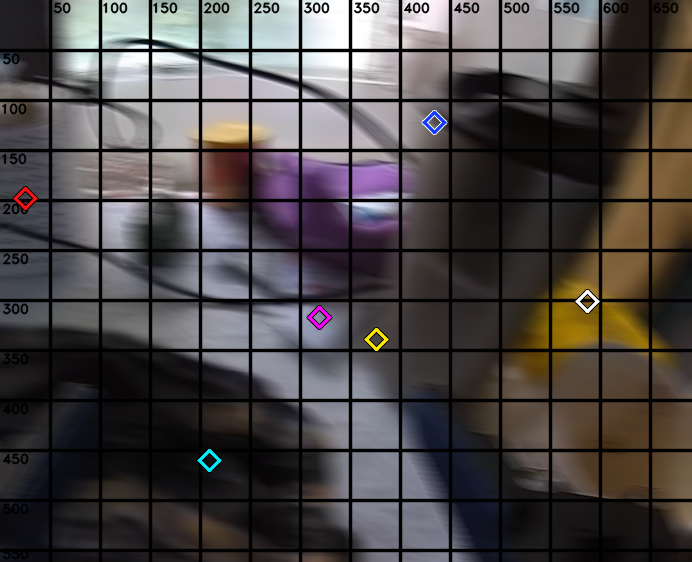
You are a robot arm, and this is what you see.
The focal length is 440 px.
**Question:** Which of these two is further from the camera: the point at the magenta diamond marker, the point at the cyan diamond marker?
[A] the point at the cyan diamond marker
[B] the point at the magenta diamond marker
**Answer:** [B] the point at the magenta diamond marker

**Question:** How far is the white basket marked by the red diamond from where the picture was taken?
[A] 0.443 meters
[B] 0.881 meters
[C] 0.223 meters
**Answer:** [C] 0.223 meters

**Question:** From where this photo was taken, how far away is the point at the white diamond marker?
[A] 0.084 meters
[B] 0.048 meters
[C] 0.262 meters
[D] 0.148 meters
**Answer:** [C] 0.262 meters

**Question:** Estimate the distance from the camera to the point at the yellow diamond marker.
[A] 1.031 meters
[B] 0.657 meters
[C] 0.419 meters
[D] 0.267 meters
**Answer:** [D] 0.267 meters

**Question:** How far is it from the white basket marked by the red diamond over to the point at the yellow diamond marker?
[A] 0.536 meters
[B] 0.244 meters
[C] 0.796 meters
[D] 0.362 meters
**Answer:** [B] 0.244 meters

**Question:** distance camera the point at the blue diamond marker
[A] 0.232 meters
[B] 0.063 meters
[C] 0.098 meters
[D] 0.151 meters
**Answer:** [D] 0.151 meters

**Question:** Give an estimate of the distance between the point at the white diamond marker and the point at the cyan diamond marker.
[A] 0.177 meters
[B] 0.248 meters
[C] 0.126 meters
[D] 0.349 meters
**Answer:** [B] 0.248 meters

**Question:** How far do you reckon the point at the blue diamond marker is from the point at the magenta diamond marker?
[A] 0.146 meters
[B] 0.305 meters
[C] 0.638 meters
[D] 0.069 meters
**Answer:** [A] 0.146 meters

